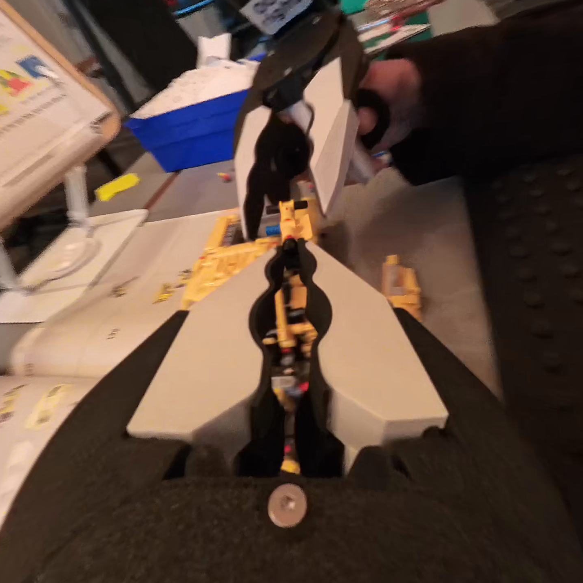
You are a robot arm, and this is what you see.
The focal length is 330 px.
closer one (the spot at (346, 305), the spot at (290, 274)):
the spot at (346, 305)
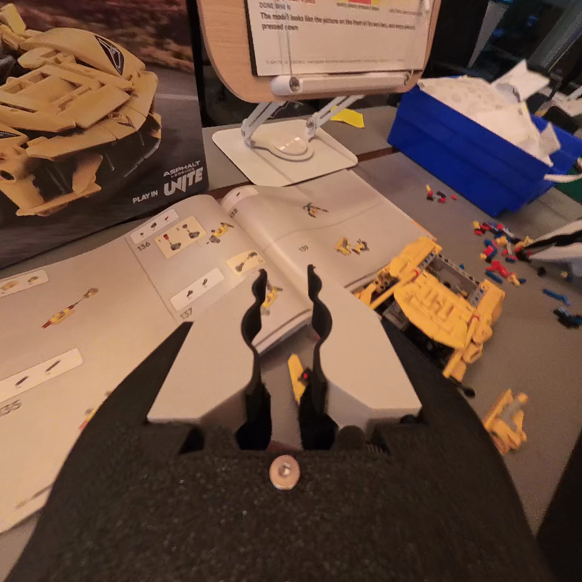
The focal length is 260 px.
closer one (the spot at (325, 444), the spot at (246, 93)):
the spot at (325, 444)
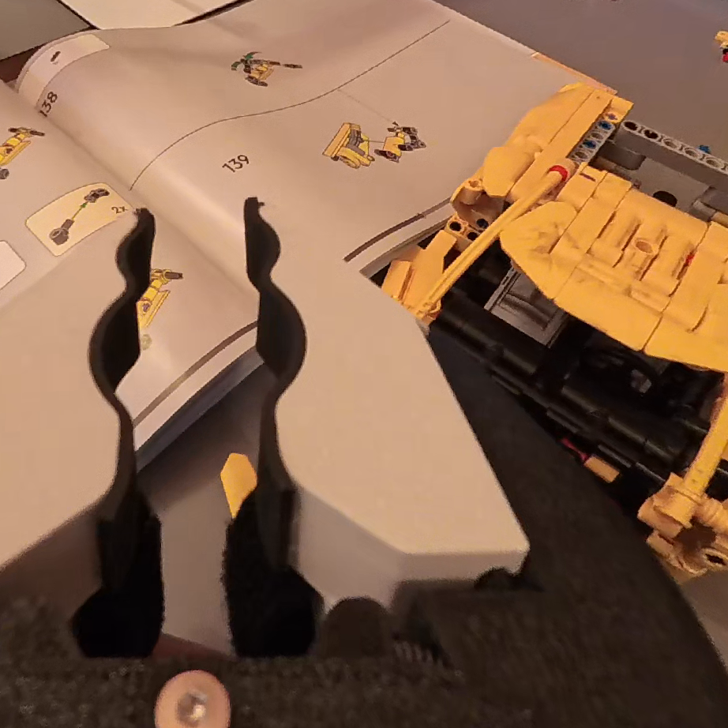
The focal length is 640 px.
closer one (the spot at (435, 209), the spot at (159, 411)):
the spot at (159, 411)
